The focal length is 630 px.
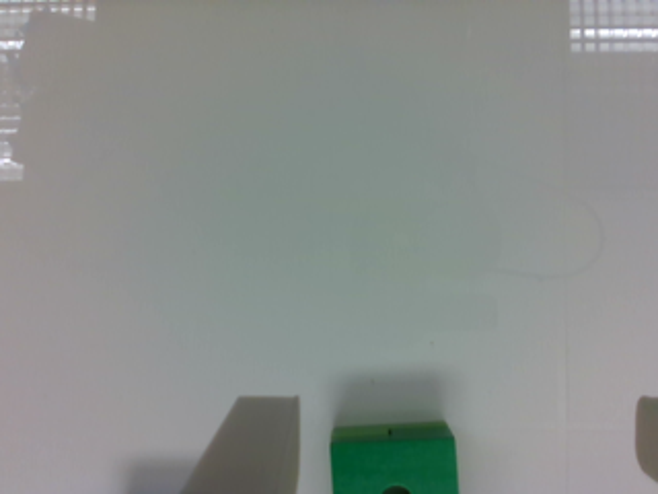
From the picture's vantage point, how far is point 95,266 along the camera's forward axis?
0.338 metres

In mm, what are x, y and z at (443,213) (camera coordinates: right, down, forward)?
(59, -17, 329)

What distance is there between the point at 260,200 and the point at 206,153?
0.038 m

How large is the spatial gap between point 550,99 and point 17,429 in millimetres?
329

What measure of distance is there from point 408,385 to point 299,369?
5.8cm

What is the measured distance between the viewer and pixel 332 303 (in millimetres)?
332

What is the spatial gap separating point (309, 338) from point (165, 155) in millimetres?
124

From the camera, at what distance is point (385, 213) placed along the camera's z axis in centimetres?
33.1

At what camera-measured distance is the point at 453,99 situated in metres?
0.330

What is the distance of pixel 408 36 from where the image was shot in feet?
1.087

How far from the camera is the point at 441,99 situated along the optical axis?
33.0 cm

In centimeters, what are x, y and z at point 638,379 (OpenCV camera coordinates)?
(15.7, 6.8, 32.4)

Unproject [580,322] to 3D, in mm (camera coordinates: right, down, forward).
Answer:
(128, 39, 326)

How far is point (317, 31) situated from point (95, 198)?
0.483 ft

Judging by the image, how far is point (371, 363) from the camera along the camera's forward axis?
33.0cm

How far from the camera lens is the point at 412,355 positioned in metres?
0.329

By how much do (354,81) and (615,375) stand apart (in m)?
0.202

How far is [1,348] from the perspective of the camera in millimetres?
339
